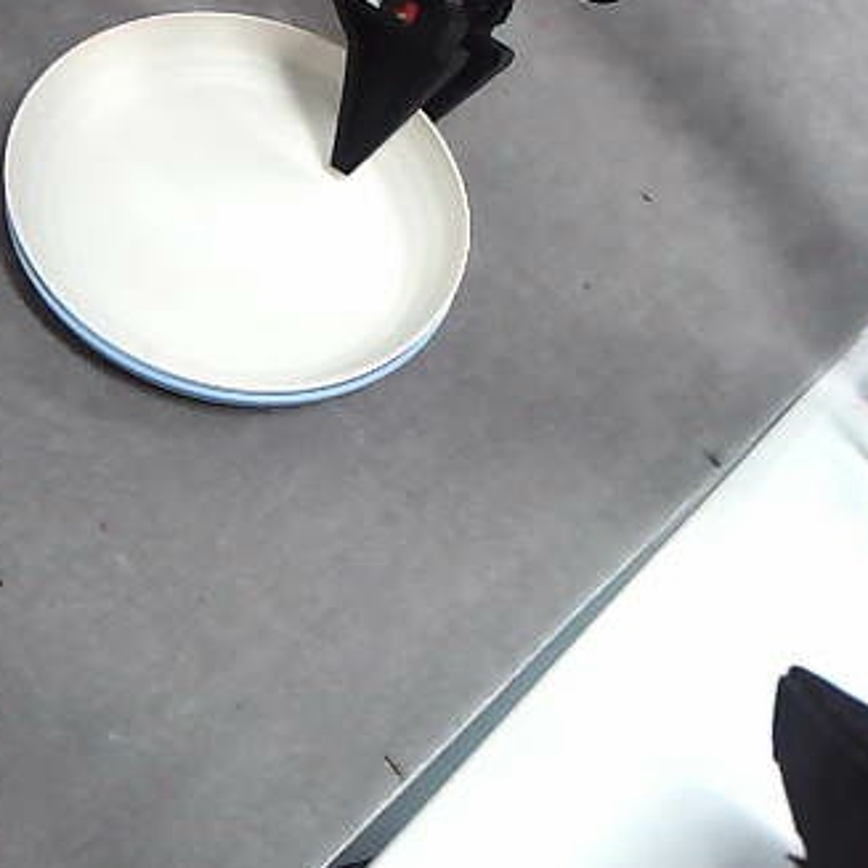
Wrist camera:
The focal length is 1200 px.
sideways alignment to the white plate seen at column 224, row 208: left by 6.4 cm
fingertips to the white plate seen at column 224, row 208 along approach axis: 44.1 cm
